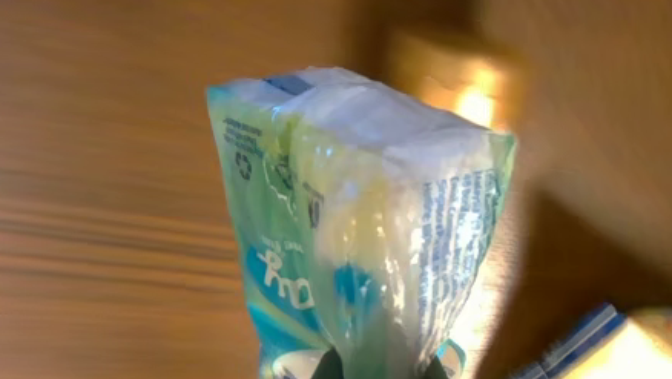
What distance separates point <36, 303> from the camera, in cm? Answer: 24.1cm
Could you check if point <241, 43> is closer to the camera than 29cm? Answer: Yes
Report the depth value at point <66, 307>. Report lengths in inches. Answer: 9.6in
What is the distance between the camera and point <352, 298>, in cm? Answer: 7.8cm
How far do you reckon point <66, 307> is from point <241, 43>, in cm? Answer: 15.0cm
